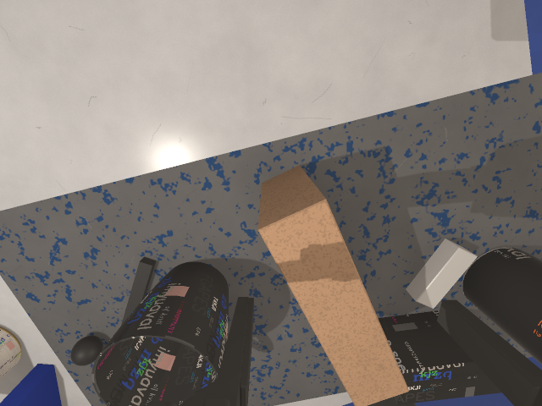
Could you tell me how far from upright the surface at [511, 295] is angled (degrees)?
around 0 deg
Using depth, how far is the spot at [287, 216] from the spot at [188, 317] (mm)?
around 112 millimetres
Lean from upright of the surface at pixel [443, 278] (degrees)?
around 90 deg
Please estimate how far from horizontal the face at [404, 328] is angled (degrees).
around 90 deg
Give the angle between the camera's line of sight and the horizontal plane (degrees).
around 72 deg
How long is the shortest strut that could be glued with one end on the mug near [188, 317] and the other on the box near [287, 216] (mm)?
around 72 millimetres
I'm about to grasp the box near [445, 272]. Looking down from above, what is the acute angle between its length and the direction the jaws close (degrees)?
around 66 deg
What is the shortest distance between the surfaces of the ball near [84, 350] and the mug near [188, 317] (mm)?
around 86 millimetres
